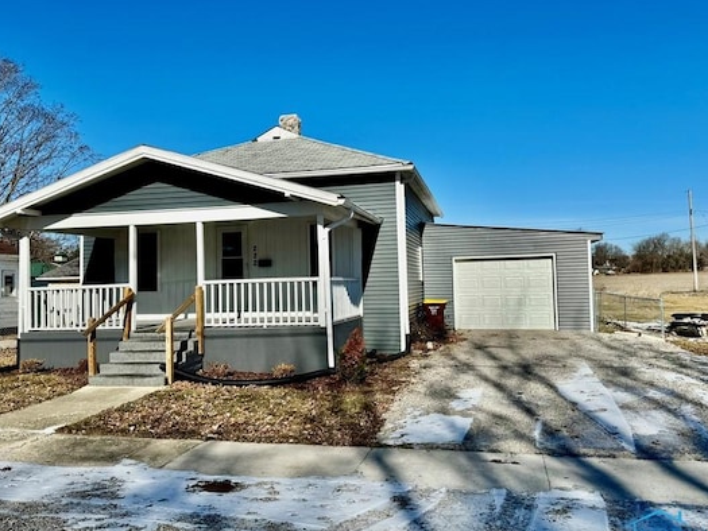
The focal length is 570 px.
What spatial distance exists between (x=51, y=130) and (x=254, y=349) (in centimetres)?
2853

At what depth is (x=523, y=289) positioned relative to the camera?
16.0 metres

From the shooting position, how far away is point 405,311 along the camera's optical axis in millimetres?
12239

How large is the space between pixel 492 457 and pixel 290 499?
2.05 meters

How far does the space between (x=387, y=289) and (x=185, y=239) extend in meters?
4.51

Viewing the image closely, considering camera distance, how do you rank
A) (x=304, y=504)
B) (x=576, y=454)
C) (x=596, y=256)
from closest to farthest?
(x=304, y=504), (x=576, y=454), (x=596, y=256)

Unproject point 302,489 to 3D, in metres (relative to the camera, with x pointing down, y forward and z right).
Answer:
(1.78, 4.56, -0.41)

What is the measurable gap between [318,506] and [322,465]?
1.02 metres

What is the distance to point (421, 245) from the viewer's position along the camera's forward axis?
53.6 feet

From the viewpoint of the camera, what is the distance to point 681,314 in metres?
17.5

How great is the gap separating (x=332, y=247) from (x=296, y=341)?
257 cm

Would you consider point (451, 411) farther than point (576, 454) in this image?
Yes

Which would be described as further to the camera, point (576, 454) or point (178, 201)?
point (178, 201)

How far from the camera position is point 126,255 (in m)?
12.7

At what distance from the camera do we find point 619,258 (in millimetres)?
60228

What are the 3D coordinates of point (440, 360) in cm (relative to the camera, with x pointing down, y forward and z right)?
(182, 1101, 166)

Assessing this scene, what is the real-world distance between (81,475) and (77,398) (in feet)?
11.5

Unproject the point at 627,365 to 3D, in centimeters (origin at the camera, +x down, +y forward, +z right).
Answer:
(173, 998, 473)

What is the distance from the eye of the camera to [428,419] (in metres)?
6.78

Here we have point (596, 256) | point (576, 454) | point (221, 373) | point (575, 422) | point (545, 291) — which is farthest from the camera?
point (596, 256)

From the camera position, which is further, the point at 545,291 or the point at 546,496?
the point at 545,291

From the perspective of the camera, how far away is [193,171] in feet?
33.7

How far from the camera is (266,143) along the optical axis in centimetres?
1527
